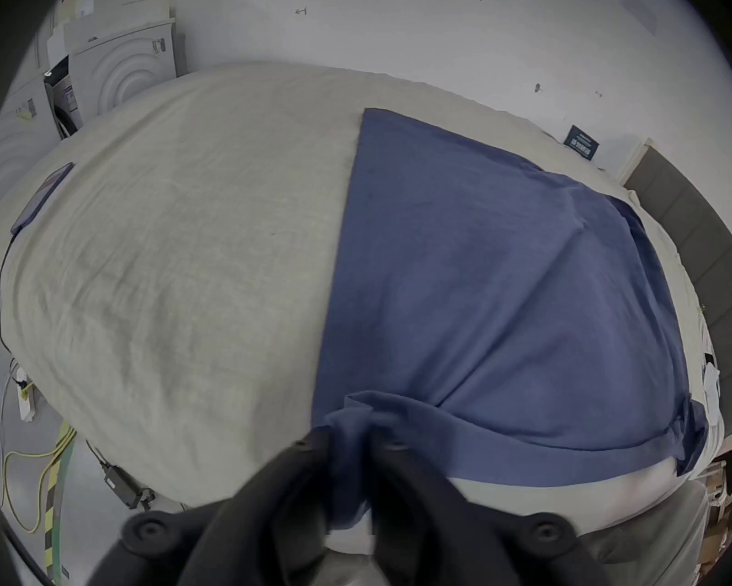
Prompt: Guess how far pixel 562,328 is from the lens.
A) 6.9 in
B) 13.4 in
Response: A)

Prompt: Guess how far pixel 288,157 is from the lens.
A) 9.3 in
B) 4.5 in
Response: A)

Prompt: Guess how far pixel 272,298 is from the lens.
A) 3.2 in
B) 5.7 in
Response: B)

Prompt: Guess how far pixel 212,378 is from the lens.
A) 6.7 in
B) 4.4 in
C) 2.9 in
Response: B)

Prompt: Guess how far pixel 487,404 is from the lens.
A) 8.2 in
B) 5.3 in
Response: B)

